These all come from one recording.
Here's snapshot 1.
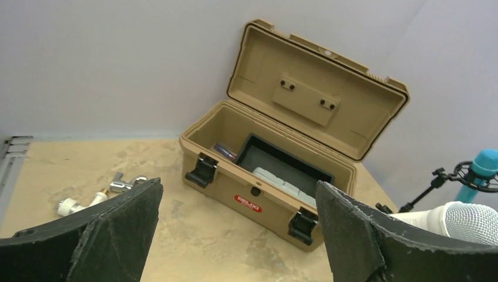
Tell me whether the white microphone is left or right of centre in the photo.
right
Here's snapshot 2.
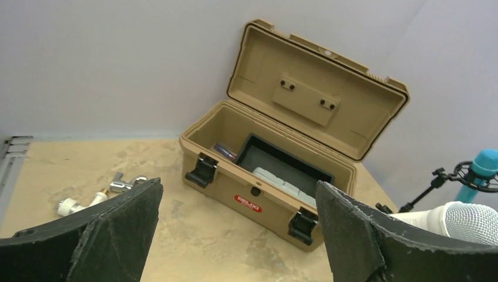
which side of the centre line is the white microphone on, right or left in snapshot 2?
right
